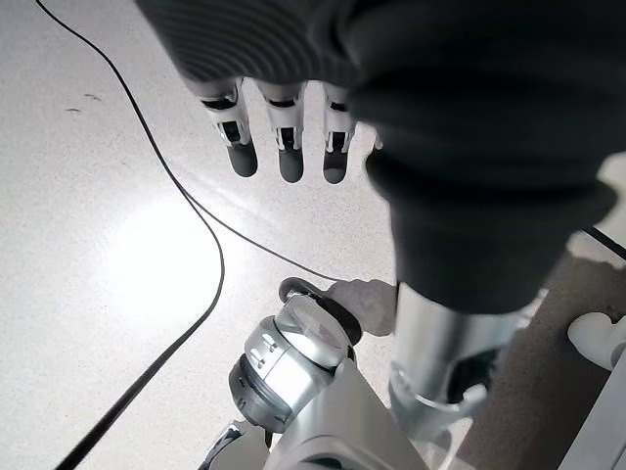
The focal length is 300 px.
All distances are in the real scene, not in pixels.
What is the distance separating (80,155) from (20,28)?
34.4cm

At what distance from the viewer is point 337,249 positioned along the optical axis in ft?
2.046

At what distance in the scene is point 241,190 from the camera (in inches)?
24.81

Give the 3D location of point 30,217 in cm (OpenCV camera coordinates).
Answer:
(-59.7, -9.2, 64.6)

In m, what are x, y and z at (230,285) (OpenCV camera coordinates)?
(-0.162, 0.052, 0.620)

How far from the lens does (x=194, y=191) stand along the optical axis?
631 millimetres

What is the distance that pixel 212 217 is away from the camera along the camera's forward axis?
2.059 ft

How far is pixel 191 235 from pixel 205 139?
0.674ft

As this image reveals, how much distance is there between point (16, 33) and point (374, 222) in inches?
36.00

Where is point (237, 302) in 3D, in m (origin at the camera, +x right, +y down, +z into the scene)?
(-0.148, 0.086, 0.618)

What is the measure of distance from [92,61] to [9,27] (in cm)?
23.3

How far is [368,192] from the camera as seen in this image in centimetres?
62.7

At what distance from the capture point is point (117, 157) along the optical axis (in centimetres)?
64.0

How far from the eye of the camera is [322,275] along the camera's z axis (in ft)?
2.035

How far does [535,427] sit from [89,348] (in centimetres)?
93.3

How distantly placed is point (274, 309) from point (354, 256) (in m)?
0.202

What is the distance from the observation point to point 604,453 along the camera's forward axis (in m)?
0.465

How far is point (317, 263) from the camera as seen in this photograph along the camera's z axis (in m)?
0.622
